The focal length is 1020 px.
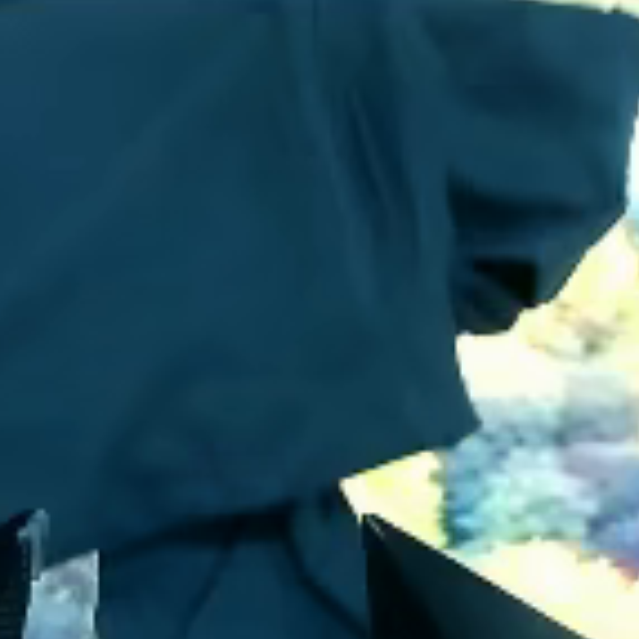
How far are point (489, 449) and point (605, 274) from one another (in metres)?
0.073

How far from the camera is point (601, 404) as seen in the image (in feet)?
1.176

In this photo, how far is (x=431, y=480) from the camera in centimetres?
35.0

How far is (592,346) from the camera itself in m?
0.363

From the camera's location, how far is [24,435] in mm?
303

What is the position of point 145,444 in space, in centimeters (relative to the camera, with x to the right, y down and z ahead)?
(-5.3, 3.8, 30.6)

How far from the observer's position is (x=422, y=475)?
35.0 cm

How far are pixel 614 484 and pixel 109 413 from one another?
0.556 feet

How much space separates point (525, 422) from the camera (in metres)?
0.357

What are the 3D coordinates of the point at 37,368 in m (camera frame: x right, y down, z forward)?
(-0.086, 0.015, 0.308)

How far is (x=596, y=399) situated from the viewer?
1.177 ft

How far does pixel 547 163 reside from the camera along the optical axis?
13.20 inches

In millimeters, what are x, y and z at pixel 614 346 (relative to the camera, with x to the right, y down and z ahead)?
(99, 10, 364)

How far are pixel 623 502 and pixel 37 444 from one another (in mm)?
192

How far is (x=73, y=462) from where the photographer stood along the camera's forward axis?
302 mm
